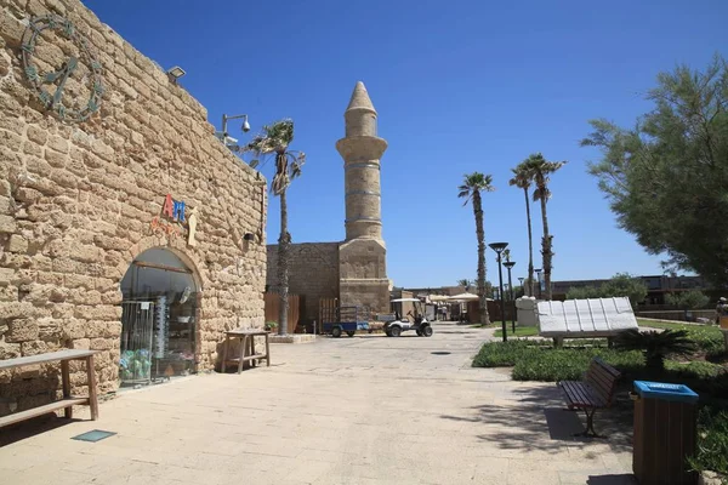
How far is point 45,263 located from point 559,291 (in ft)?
177

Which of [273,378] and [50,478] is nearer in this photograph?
[50,478]

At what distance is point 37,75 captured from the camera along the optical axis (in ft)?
17.6

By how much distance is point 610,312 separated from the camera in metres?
12.9

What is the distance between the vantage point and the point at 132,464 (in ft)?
13.6

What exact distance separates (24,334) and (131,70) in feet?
13.2

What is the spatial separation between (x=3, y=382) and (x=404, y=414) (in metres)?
4.39

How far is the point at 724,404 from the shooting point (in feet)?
19.1

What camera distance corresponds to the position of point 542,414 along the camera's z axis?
6.14 metres

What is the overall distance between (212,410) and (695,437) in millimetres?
5136

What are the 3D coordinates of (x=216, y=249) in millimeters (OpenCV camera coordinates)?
(-2870, 130, 9445)

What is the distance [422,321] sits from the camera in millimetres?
22359

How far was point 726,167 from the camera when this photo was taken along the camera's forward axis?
6.13m

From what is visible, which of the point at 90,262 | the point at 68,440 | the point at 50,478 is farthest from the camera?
the point at 90,262

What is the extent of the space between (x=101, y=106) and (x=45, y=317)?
2.83m

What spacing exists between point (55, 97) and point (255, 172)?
590 cm

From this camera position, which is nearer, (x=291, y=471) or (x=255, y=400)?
(x=291, y=471)

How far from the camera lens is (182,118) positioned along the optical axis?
330 inches

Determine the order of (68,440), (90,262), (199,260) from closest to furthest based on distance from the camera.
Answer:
1. (68,440)
2. (90,262)
3. (199,260)

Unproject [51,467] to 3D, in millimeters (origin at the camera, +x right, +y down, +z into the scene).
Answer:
(-2576, 1856, 4000)

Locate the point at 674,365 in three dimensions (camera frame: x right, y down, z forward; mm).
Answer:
(6041, 2400, 9453)

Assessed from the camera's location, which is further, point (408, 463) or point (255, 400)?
point (255, 400)

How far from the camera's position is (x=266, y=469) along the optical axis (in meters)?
4.07
